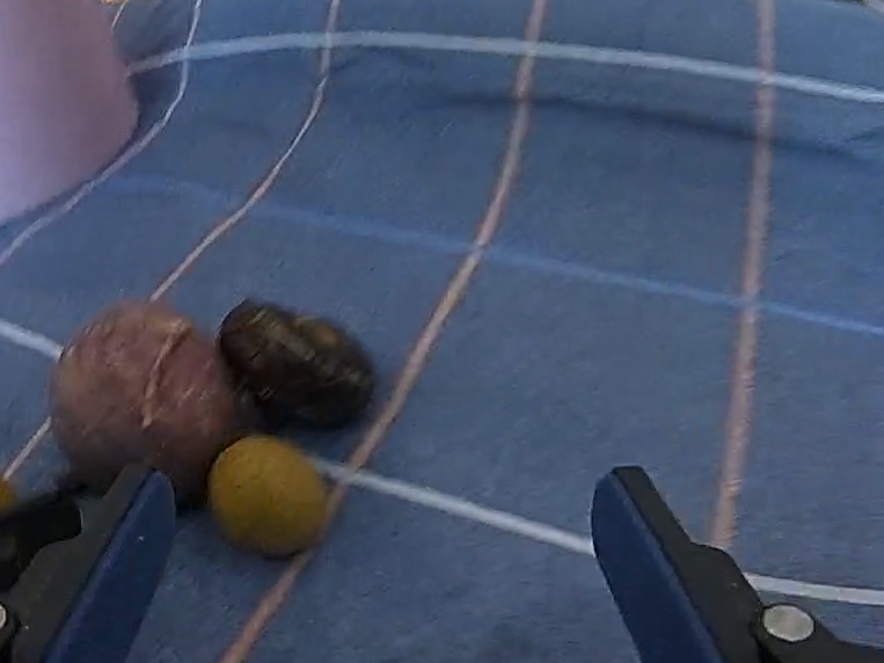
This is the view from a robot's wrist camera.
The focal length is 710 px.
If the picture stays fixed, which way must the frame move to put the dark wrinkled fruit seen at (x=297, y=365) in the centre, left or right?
left
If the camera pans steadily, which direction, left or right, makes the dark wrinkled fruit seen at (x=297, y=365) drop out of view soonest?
right
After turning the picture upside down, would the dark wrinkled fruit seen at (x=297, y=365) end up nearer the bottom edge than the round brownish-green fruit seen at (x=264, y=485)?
yes
